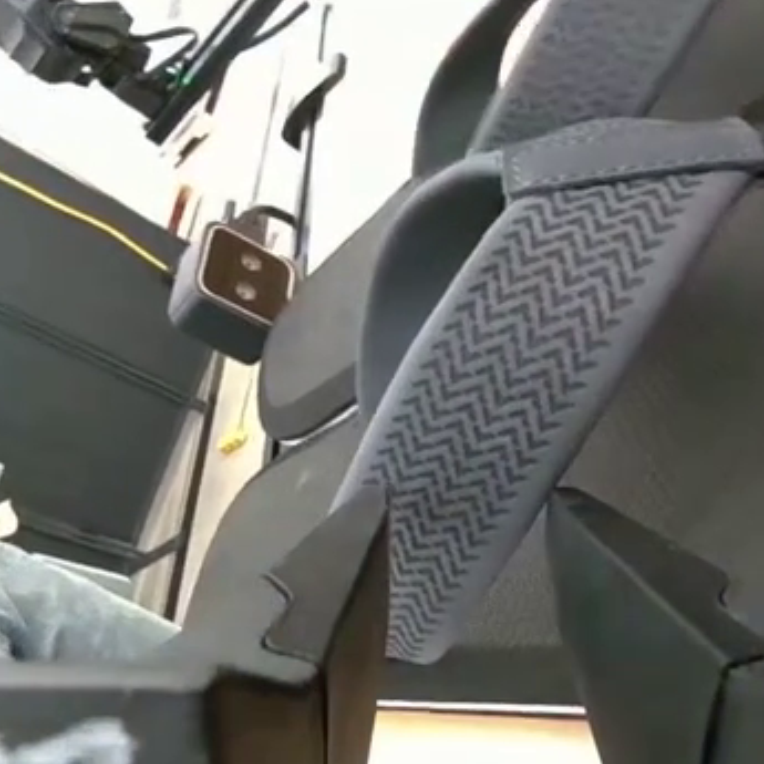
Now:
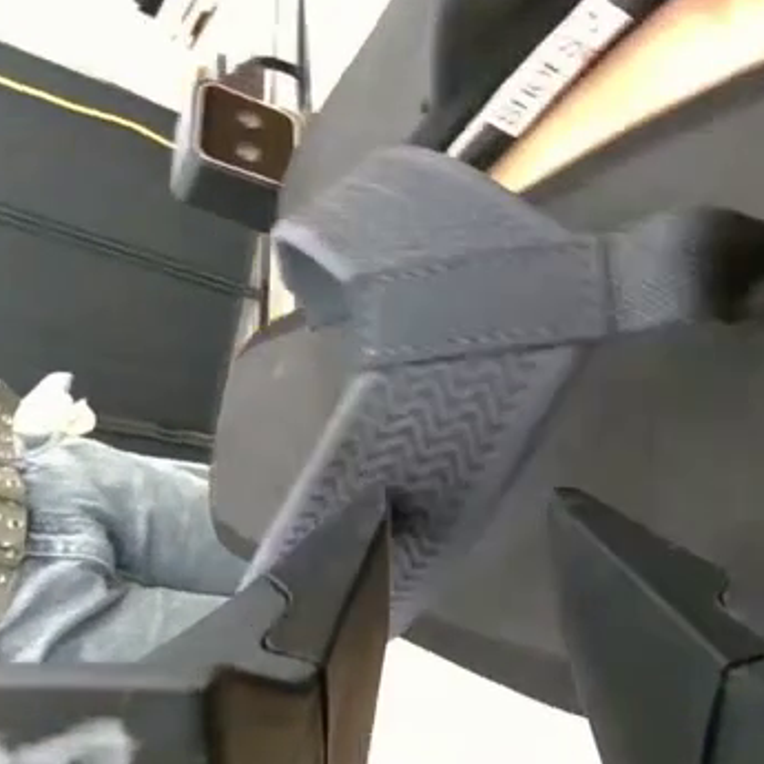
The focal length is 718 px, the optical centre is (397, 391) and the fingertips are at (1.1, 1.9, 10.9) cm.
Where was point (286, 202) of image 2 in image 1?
[276, 341]
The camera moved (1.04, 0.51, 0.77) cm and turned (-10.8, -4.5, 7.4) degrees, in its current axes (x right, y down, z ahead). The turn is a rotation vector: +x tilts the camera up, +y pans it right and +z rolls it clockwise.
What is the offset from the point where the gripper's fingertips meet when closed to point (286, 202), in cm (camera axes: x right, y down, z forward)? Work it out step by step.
Same point in image 1: (276, 341)
Lens distortion: small
With the camera's turn undone = (276, 341) rotated by (10.8, 4.5, -7.4) degrees = (316, 216)
Disparity in x = 316 - 286 = 30 px
Pixels from centre = 316 - 397 = -81 px
Depth = (focal length * move right - pixels from centre * move ahead) / disparity = (718 * 1.04 - (-81) * 0.77) / 30 = (746.72 - (-62.37)) / 30 = 809.09 / 30 = 27.0 cm
Right of the camera = (x - centre x) * depth / focal length = (286 - 397) * 27.0 / 718 = -4.2 cm
Down from the camera = (y - centre y) * depth / focal length = (202 - 391) * 27.0 / 718 = -7.1 cm
From the fingertips = (right, down, depth) - fingertips = (-4.2, -7.1, 27.0) - (1.1, 1.9, 10.9) = (-5.3, -9.0, 16.1) cm
Between the fingers? no
